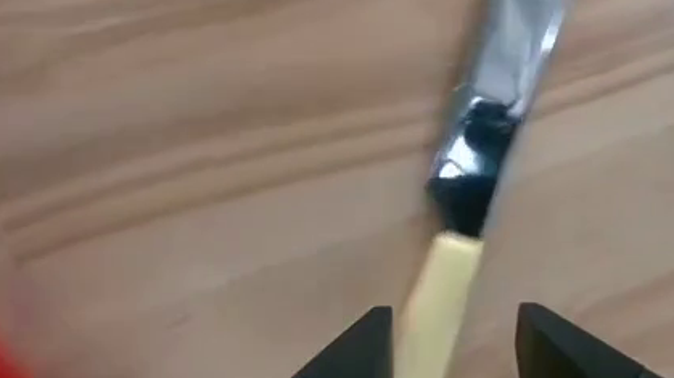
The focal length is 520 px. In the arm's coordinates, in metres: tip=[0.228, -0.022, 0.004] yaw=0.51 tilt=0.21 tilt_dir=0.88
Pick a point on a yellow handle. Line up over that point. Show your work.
Yellow handle: pixel (436, 293)
Going straight down, the gripper lands at: (440, 305)
Gap right in the picture ≈ -0.001 m
Gap up in the picture ≈ 0.003 m
Picture right, in the arm's axes = (cos(yaw), sin(yaw)) = (cos(0.51), sin(0.51)) = (0.873, 0.488)
Picture up, in the arm's axes = (-sin(yaw), cos(yaw)) = (-0.488, 0.873)
Move = gap right * picture right + gap up * picture up = -0.001 * (0.873, 0.488) + 0.003 * (-0.488, 0.873) = (-0.002, 0.002) m
Goal = tip + move = (0.228, -0.022) + (-0.002, 0.002) = (0.226, -0.020) m
Length of the move = sqrt((-0.002)^2 + 0.002^2) = 0.003 m
Already lined up (within 0.02 m)? 0.003 < 0.02, so yes
